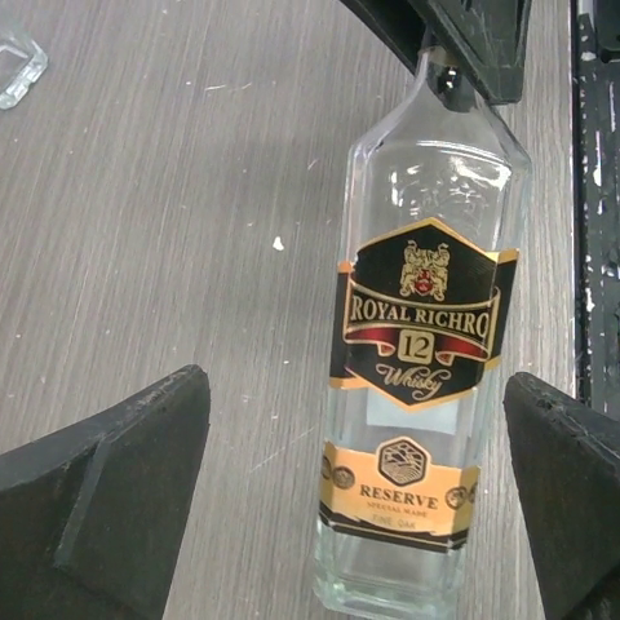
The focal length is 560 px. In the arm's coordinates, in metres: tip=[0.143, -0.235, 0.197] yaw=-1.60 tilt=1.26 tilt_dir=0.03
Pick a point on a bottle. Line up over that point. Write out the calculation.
Bottle: at (438, 162)
Spot straight below the gripper: (392, 424)
Gap right in the image ≈ 0.025 m
Gap up in the image ≈ 0.082 m
Image right, in the arm's axes = (cos(yaw), sin(yaw)) = (cos(-1.60), sin(-1.60)) = (-0.029, -1.000)
Image up, in the arm's axes = (-sin(yaw), cos(yaw)) = (1.000, -0.029)
Move = gap right * image right + gap up * image up = 0.025 * (-0.029, -1.000) + 0.082 * (1.000, -0.029) = (0.081, -0.027) m
New position = tip + move = (0.143, -0.235) + (0.081, -0.027) = (0.224, -0.262) m
Length of the move = sqrt(0.081^2 + (-0.027)^2) = 0.085 m
Lined up already (within 0.02 m)? 0.085 >= 0.02, so no
